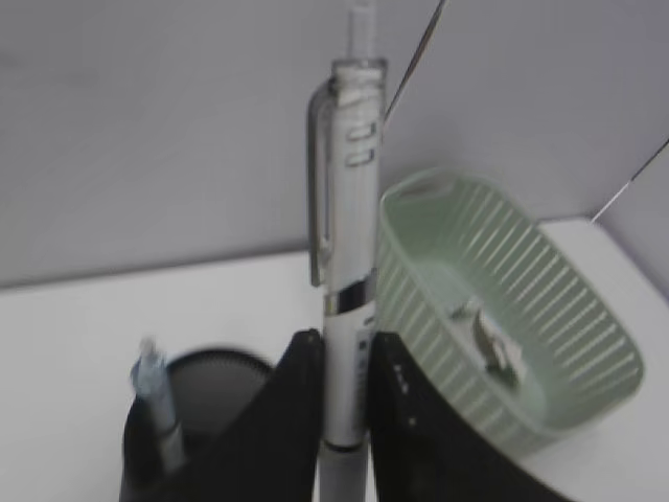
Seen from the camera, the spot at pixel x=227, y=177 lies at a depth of 14.5 inches.
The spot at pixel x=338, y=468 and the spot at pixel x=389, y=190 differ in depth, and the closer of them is the spot at pixel x=338, y=468.
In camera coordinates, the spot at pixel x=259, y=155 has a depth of 14.3 inches.
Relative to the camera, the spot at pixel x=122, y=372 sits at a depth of 13.5 inches.
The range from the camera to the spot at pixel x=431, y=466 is 2.7 inches.
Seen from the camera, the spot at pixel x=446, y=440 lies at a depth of 3.0 inches.
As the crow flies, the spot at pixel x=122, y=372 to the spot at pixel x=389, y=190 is 9.1 inches.
